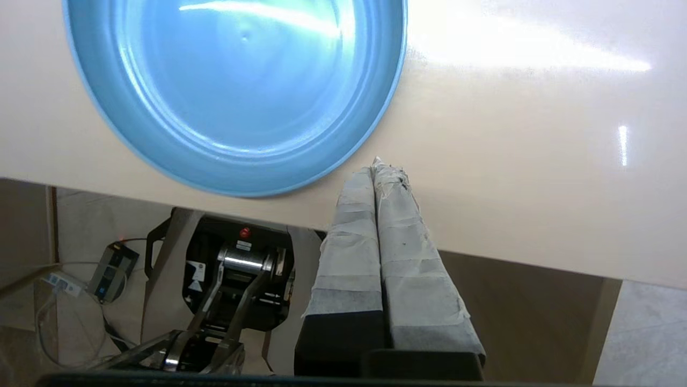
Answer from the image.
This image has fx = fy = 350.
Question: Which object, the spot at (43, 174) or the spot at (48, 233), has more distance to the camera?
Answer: the spot at (48, 233)

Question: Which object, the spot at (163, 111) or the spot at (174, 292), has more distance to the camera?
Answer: the spot at (174, 292)

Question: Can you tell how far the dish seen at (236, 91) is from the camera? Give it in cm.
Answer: 23.4cm

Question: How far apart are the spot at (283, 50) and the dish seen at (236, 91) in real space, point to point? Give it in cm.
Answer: 4.2cm

